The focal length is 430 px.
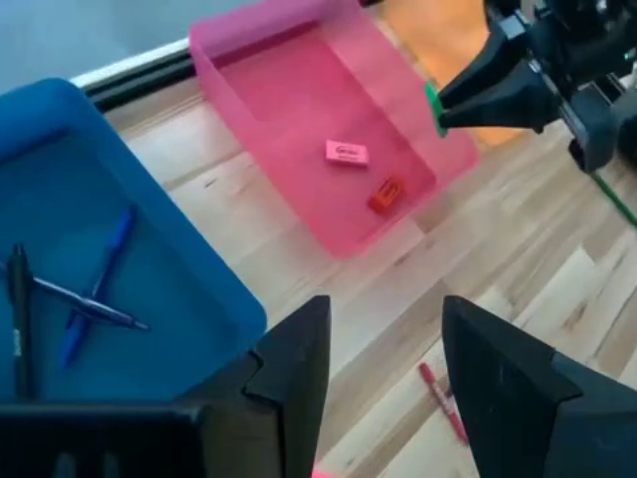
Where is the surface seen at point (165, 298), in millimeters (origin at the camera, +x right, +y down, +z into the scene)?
(-127, 50, 371)

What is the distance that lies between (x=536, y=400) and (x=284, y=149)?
411 mm

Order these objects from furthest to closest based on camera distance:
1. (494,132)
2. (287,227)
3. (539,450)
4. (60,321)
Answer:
(494,132) > (287,227) > (60,321) > (539,450)

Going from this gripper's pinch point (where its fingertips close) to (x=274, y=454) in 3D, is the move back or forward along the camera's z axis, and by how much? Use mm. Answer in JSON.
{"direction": "back", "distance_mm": 51}

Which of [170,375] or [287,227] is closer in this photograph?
[170,375]

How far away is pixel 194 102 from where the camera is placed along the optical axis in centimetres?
44.1

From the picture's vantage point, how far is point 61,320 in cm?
34.6

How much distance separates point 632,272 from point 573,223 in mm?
102

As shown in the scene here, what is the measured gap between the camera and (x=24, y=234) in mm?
360

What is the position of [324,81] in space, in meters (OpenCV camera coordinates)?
(0.008, -0.179, 0.492)

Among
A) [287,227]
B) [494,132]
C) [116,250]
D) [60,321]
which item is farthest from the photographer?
[494,132]

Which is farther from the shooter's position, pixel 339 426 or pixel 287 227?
pixel 287 227

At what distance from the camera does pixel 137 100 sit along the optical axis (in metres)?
0.427

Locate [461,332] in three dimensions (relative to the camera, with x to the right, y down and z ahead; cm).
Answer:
(3.0, 2.0, 8.9)

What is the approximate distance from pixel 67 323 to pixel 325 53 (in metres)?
0.382

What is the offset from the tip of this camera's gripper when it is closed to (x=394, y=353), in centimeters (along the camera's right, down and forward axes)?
(5.4, 9.0, 29.7)

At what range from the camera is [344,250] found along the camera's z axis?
1.406 feet

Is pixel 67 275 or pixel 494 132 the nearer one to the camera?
pixel 67 275

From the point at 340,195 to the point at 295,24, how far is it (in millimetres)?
206

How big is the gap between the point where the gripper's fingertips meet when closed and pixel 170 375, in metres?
0.294

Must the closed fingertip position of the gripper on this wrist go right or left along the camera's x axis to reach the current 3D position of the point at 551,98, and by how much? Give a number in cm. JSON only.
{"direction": "right", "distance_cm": 16.4}

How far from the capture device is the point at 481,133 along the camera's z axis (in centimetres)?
53.3

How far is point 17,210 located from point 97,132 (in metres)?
0.089

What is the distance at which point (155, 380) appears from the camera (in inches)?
13.73

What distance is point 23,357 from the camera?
32.7 cm

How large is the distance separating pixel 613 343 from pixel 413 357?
265 mm

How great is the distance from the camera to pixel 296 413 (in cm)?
6.9
